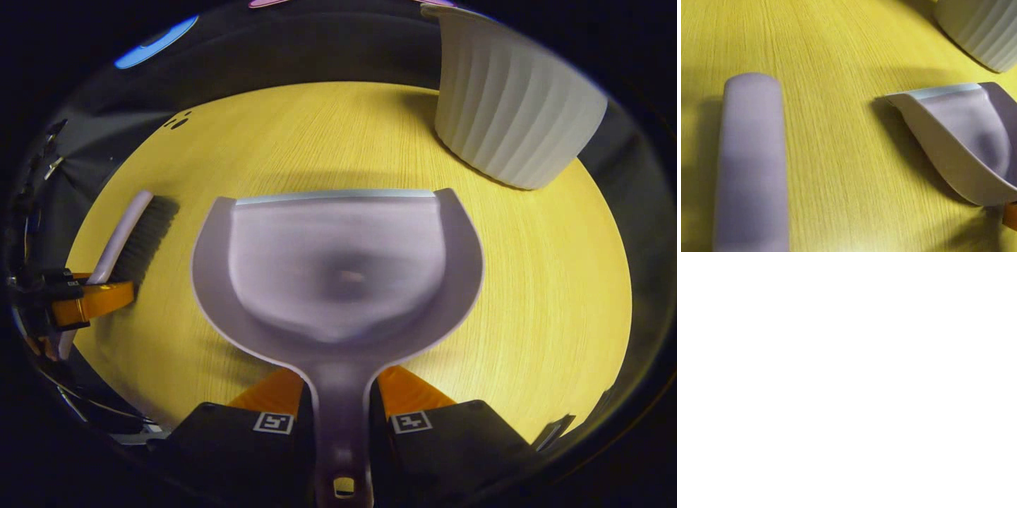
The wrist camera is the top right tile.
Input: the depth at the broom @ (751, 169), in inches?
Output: approximately 4.5 in
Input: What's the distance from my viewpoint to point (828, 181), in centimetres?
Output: approximately 17.8 cm
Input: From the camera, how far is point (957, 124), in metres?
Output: approximately 0.264 m
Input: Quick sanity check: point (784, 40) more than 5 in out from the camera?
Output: yes
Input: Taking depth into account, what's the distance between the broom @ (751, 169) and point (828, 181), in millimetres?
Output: approximately 76 mm
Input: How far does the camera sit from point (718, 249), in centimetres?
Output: approximately 9.0 cm
